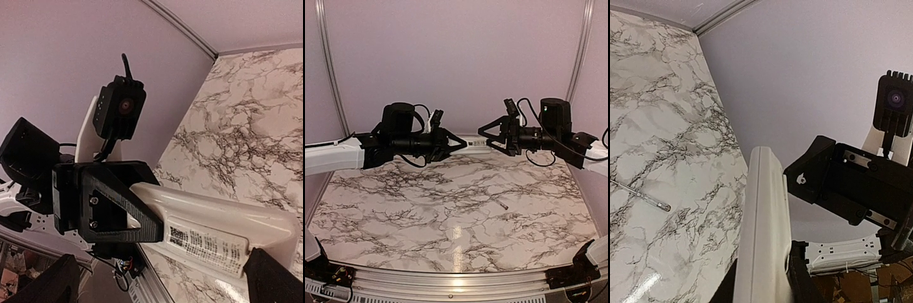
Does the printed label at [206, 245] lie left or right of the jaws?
Relative to the gripper, the printed label at [206, 245] is on the right.
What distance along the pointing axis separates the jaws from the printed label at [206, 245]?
The gripper's remaining advance to be level with the printed label at [206, 245] is 1.9 cm.
